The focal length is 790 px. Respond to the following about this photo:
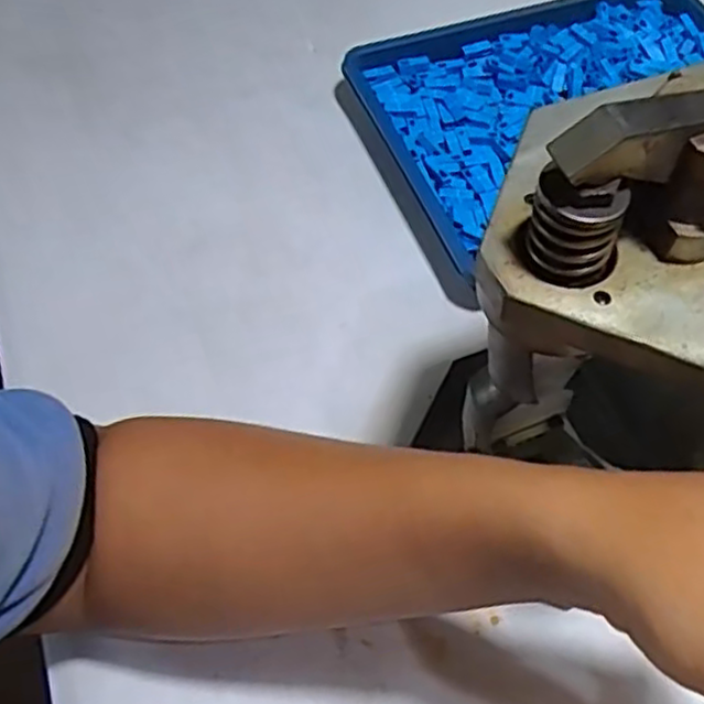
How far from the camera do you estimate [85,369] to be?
1.594 ft

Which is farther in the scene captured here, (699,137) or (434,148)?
(434,148)

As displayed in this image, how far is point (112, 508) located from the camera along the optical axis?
0.345m

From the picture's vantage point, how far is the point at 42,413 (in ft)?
1.123

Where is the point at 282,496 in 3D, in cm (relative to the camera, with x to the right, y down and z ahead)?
(-2.6, 5.5, 31.8)

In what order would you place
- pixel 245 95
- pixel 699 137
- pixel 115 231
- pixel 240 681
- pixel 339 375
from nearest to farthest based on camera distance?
pixel 699 137, pixel 240 681, pixel 339 375, pixel 115 231, pixel 245 95

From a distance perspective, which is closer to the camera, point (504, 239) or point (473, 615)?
point (504, 239)

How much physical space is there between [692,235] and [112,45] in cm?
54.8

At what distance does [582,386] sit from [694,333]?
203mm

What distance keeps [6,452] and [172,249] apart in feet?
0.821

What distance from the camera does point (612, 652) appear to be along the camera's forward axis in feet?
1.354

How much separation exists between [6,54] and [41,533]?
49.0 cm

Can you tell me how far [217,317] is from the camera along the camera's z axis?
51.2cm

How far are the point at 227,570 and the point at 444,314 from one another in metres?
0.245

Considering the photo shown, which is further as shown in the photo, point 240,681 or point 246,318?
point 246,318

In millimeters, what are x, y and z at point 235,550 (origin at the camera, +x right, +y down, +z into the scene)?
(-45, 77, 325)

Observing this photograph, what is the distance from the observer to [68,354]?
1.609 feet

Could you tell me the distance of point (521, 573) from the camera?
0.272 meters

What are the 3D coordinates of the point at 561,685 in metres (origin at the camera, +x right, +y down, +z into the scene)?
(0.106, 0.166, 0.407)

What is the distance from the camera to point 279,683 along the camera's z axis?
0.408 meters

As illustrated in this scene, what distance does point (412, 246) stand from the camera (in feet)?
1.788

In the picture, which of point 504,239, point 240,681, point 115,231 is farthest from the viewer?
point 115,231

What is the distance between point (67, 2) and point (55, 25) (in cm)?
3.1
